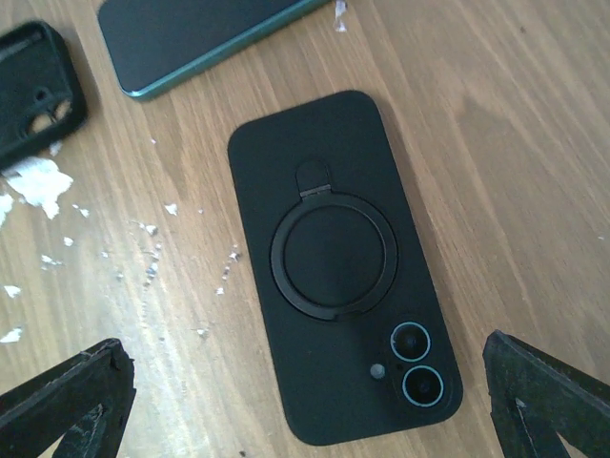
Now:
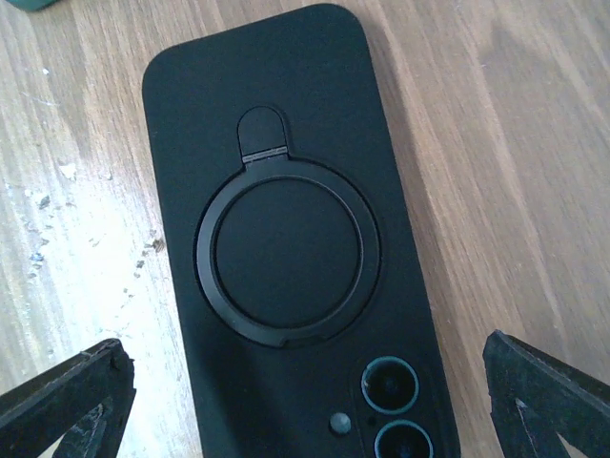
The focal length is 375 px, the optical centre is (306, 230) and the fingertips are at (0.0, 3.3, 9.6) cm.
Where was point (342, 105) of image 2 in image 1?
[366, 155]
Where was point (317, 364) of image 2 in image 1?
[359, 331]
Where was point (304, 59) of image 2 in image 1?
[338, 127]
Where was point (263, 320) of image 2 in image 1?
[319, 302]
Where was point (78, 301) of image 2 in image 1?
[182, 300]
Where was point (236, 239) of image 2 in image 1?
[298, 248]
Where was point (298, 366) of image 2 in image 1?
[345, 333]
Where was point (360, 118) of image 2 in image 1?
[379, 163]
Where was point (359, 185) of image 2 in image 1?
[380, 208]
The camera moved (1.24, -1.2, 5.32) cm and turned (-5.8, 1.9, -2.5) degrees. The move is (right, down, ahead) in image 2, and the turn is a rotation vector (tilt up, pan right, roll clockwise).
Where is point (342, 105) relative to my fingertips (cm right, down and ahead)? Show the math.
Match in image 1: (366, 155)
Lens distortion: small
With the camera's turn undone = (366, 155) rotated by (5.8, -1.9, 2.5) degrees = (359, 118)
Shift in x = 359 - 342 = 17 px
Pixels from centre = 359 - 306 = 53 px
Depth = (focal length * move right - pixels from centre * move ahead) / shift = (375 * 1.24 - 53 * 5.32) / 17 = (465 - 281.96) / 17 = 183.04 / 17 = 10.8 cm
Right of the camera = (x - centre x) * depth / focal length = (342 - 306) * 10.8 / 375 = 1.0 cm
Down from the camera = (y - centre y) * depth / focal length = (105 - 230) * 10.8 / 375 = -3.6 cm
From the fingertips = (right, down, depth) - fingertips = (1.0, -3.6, 10.8) - (0.0, 3.3, 9.6) = (1.0, -6.9, 1.2) cm
Between the fingers? no
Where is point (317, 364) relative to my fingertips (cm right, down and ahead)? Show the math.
Match in image 1: (359, 331)
Lens distortion: small
With the camera's turn undone = (359, 331) rotated by (5.8, -1.9, 2.5) degrees = (342, 293)
Shift in y = 293 - 364 = -71 px
Pixels from centre = 293 - 230 = 63 px
Depth = (focal length * move down - pixels from centre * move ahead) / shift = (375 * (-1.2) - 63 * 5.32) / (-71) = (-450 - 335.16) / (-71) = -785.16 / (-71) = 11.1 cm
Right of the camera = (x - centre x) * depth / focal length = (317 - 306) * 11.1 / 375 = 0.3 cm
Down from the camera = (y - centre y) * depth / focal length = (364 - 230) * 11.1 / 375 = 4.0 cm
From the fingertips = (right, down, depth) - fingertips = (0.3, 4.0, 11.1) - (0.0, 3.3, 9.6) = (0.3, 0.7, 1.5) cm
Between the fingers? maybe
